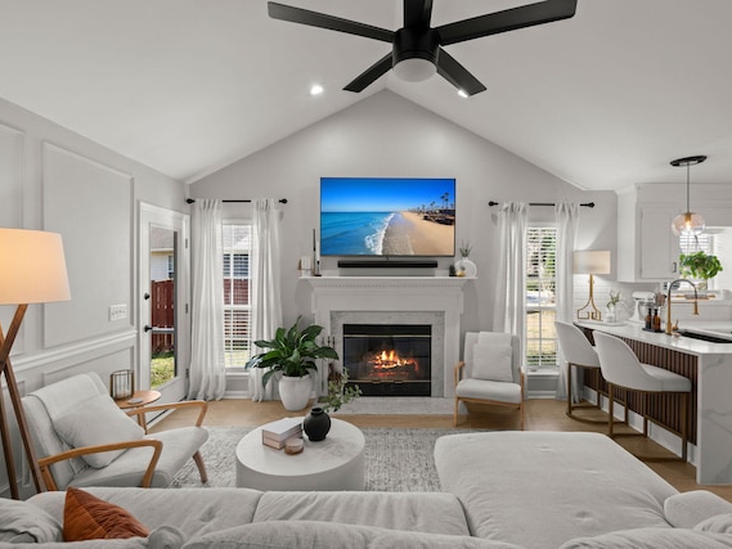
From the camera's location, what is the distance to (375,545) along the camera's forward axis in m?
0.85

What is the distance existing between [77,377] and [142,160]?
1986 millimetres

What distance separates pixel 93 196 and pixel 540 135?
3.92m

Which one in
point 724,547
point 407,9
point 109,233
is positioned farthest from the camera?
point 109,233

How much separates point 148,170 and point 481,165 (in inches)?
136

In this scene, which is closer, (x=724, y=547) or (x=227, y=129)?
(x=724, y=547)

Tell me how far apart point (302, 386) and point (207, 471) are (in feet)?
4.35

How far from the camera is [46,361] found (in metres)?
2.58

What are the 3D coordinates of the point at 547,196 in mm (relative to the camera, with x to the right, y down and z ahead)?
(2084, -900, 4485)

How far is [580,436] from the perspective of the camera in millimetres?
2129

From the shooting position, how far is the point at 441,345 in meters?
4.49

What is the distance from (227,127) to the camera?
3.80 metres

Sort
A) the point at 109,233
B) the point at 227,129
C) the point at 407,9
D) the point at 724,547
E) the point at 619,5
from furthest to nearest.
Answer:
the point at 227,129, the point at 109,233, the point at 619,5, the point at 407,9, the point at 724,547

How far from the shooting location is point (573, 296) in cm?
446

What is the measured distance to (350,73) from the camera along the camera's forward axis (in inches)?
149

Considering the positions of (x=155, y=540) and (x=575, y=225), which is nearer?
(x=155, y=540)

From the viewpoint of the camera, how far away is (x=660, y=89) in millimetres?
2635

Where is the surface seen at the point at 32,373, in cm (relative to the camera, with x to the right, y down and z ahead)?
(-203, 60, 248)

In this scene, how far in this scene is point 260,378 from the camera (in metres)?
4.43

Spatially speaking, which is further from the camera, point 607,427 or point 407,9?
point 607,427

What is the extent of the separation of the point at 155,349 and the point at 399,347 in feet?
8.34

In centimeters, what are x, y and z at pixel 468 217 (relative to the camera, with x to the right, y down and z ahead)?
(118, -65, 451)

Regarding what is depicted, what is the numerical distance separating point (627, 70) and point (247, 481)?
3.42 metres
